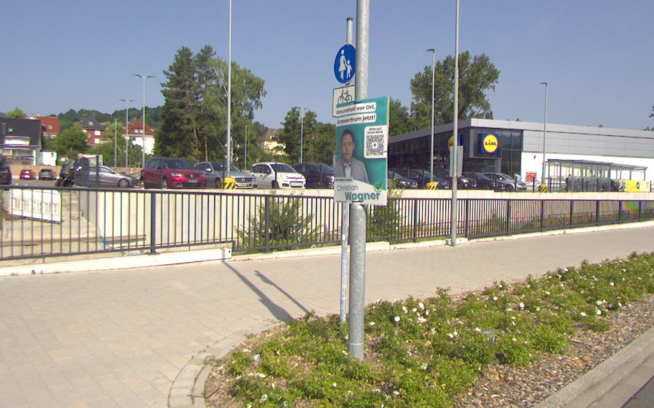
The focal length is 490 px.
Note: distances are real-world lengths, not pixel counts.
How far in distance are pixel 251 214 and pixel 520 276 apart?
12393 mm

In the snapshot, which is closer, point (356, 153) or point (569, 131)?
point (356, 153)

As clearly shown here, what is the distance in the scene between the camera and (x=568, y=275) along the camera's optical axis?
8927 mm

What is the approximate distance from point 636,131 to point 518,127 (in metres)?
16.4

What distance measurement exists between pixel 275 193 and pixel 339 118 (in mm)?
6190

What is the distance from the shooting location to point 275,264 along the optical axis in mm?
9306

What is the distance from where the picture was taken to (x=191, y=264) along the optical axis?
8.86 m

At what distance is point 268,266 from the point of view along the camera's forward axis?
9045mm

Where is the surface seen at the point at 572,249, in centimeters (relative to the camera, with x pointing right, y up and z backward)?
(678, -122, -1376)

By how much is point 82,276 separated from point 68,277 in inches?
7.8

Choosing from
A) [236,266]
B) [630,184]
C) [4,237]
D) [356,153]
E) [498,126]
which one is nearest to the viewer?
[356,153]

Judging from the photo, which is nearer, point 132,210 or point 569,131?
point 132,210

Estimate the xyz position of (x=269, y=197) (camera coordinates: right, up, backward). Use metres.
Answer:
(-1.22, 0.15, -10.21)

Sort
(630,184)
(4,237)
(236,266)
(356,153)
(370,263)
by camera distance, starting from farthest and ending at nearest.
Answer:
(630,184) → (4,237) → (370,263) → (236,266) → (356,153)

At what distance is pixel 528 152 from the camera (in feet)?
169

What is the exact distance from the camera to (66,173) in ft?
66.1

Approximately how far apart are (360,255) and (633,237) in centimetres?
1250

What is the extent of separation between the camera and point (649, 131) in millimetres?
56925

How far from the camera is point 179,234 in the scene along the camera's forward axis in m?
17.8

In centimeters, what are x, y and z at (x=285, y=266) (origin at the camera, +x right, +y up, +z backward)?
(-80, -112, -919)

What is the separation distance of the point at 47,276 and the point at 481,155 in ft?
153

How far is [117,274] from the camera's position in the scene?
7.63 m
